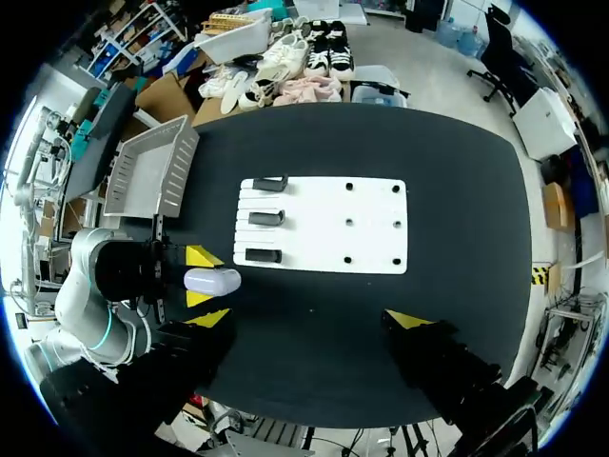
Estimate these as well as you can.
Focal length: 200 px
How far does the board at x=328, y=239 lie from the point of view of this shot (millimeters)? around 324 mm
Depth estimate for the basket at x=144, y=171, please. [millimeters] around 441 mm
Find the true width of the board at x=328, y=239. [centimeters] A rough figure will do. around 16 cm
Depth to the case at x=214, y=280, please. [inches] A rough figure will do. around 6 in
